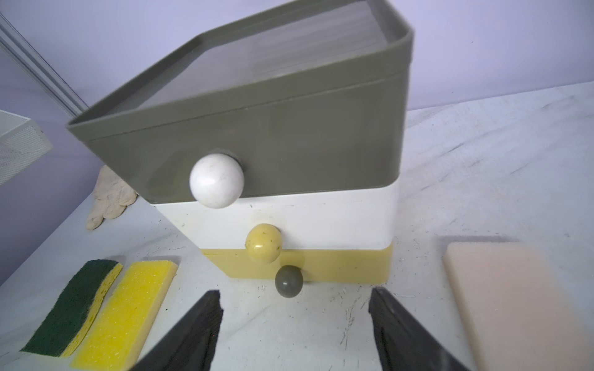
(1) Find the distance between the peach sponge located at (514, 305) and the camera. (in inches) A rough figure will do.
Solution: 7 inches.
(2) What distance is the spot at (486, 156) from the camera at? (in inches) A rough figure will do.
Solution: 11 inches.
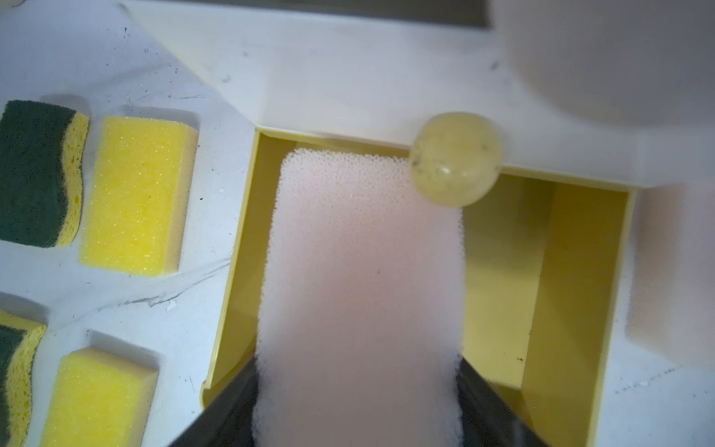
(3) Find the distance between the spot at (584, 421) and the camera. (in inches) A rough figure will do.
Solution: 5 inches.
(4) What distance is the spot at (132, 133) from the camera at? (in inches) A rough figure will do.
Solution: 8 inches.
